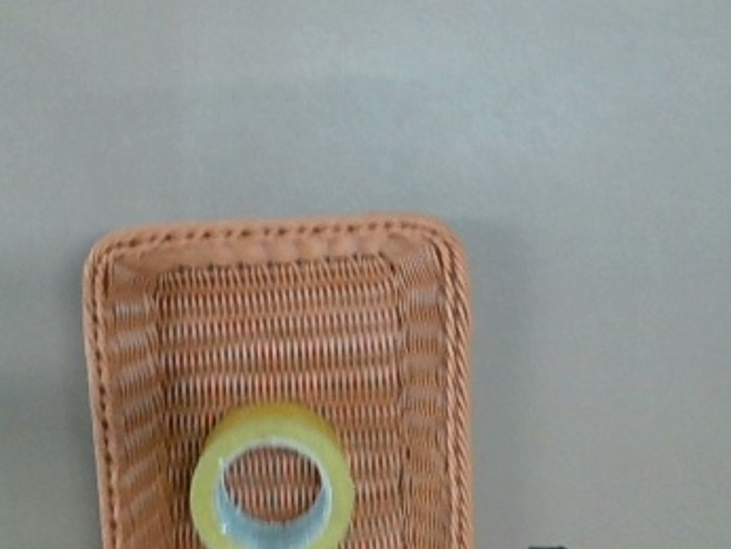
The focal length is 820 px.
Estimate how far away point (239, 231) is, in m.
0.519
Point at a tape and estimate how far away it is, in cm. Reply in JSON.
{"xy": [258, 547], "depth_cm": 56.9}
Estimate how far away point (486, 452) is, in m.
0.604
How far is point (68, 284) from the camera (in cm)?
57.2
